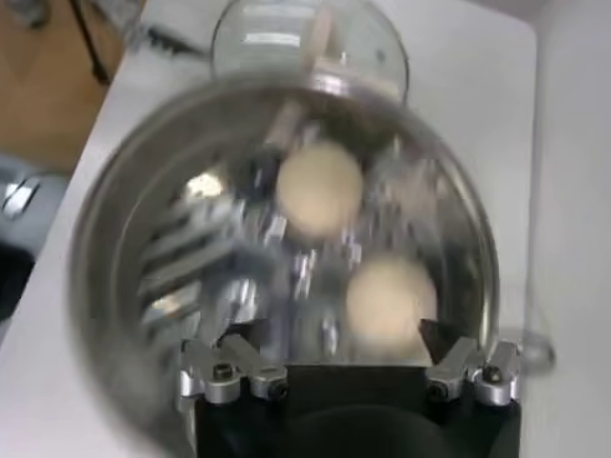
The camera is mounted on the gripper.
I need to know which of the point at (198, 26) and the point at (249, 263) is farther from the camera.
I'd go with the point at (198, 26).
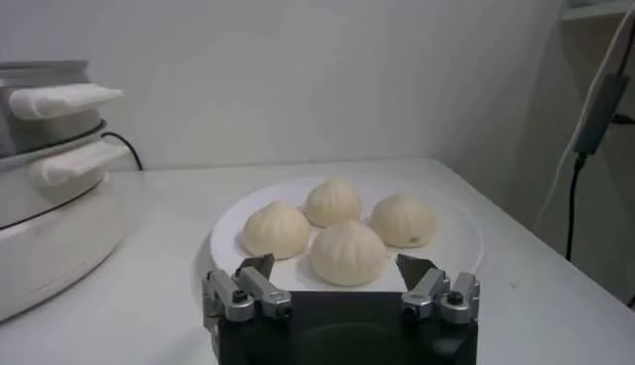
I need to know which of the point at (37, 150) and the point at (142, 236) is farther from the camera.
I'd go with the point at (142, 236).
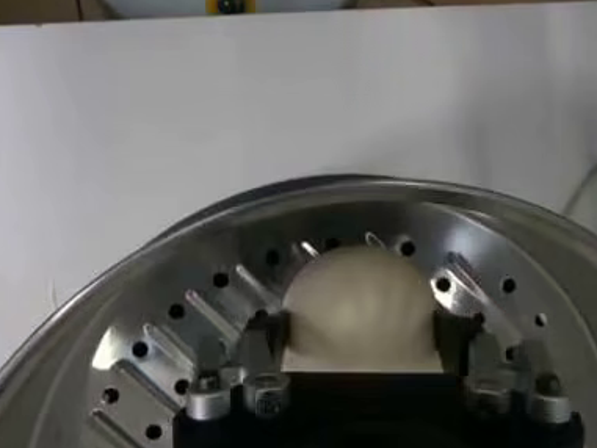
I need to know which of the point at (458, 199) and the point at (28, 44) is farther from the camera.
I'd go with the point at (28, 44).
